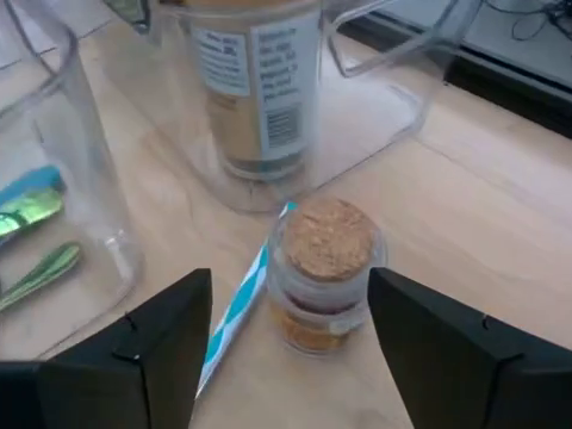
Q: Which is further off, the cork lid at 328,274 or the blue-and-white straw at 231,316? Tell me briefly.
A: The blue-and-white straw is more distant.
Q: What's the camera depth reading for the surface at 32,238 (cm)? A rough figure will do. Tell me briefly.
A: 19 cm, roughly.
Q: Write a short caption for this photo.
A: Robot gripper around a small corked jar
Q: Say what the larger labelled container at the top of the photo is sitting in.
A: The larger labelled container is sitting in a clear plastic bin.
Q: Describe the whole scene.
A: A small glass jar with a cork stopper stands on a light wooden surface between two black gripper fingers, beside a blue-and-white striped straw. Behind it, a labelled container of brown contents sits in a clear plastic bin. On the left, another clear container holds shiny green and blue items.
